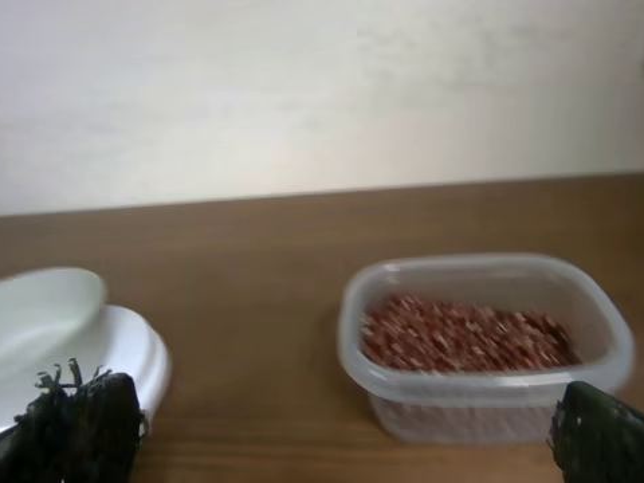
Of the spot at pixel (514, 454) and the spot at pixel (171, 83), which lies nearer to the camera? I'd say the spot at pixel (514, 454).
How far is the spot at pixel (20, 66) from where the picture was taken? I'd say 59.5 cm.
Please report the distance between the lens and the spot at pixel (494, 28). Roughly 49.9 cm from the viewpoint.
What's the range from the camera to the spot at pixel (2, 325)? The spot at pixel (2, 325) sits about 34.2 cm away.
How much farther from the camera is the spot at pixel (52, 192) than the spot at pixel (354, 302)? 40.7 cm, approximately.
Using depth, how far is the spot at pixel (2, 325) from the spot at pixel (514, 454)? They're about 37.1 cm apart.
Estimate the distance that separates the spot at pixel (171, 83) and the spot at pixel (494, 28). That's roughly 41.1 cm.
